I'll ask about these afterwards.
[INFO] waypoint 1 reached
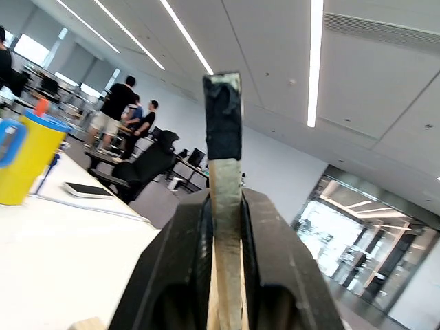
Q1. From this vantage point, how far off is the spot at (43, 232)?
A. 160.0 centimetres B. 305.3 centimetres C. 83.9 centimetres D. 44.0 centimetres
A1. D

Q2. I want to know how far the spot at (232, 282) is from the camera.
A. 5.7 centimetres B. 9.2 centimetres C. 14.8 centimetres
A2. B

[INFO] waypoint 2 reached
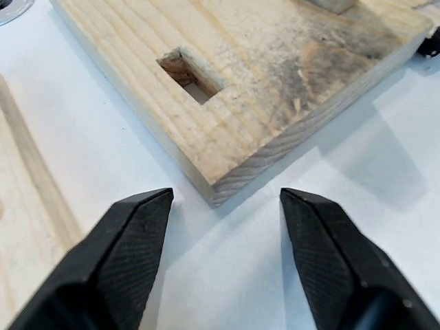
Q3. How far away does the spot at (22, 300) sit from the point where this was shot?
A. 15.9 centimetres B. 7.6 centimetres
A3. B

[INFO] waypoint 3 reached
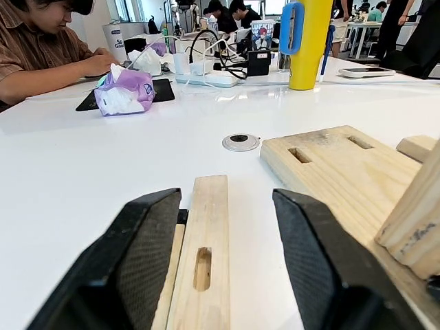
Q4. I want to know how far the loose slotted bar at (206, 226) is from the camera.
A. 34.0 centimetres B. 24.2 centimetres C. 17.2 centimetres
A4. C

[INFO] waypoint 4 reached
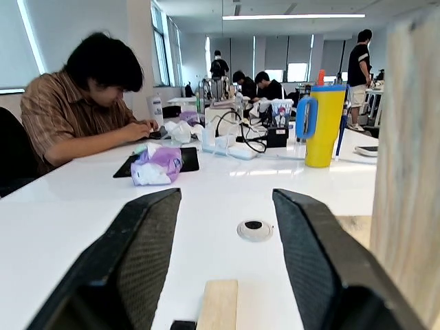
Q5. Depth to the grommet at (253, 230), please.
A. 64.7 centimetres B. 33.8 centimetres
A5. B

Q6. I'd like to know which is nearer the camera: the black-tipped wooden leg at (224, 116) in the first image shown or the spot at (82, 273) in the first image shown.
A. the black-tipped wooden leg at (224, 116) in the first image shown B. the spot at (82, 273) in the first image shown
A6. A

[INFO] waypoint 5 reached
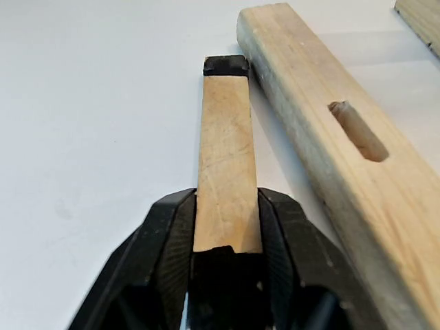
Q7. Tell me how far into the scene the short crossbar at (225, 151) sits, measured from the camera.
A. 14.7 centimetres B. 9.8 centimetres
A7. B

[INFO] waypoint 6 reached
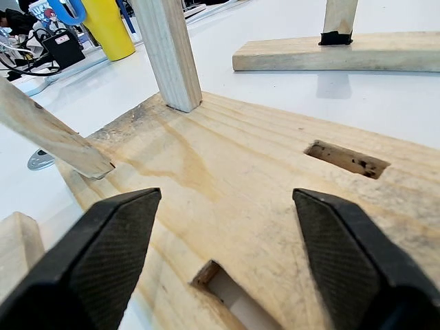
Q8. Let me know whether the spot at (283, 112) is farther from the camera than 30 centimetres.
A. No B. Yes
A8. A

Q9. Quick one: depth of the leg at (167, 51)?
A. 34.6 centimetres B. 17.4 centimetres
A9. B

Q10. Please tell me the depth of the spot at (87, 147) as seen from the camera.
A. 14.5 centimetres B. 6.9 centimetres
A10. A

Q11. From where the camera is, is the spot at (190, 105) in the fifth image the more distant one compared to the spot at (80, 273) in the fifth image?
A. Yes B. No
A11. A

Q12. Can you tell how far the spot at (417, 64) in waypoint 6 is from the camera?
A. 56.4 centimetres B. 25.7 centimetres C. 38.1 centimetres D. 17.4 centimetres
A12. D

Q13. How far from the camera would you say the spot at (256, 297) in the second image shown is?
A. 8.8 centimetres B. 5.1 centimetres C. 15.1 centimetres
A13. A

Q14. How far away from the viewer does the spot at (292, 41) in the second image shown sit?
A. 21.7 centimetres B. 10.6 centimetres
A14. B

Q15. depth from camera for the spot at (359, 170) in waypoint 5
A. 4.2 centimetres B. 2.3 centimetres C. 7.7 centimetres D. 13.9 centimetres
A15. C

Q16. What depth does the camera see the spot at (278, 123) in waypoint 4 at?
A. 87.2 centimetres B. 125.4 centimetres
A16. A

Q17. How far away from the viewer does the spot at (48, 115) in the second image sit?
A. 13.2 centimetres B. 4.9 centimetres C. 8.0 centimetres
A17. A

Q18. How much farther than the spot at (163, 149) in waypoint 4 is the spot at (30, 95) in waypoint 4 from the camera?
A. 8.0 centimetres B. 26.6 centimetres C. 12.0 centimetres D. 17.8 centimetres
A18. D

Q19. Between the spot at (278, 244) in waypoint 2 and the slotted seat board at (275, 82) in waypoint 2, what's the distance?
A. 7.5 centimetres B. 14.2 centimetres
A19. A

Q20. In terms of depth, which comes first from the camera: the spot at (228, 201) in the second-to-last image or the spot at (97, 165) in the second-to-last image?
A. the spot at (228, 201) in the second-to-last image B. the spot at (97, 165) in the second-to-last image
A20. A

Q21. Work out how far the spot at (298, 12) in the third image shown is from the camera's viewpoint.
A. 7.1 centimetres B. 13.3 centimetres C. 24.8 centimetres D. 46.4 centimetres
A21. D

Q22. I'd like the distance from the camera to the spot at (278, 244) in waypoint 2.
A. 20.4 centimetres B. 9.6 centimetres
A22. B

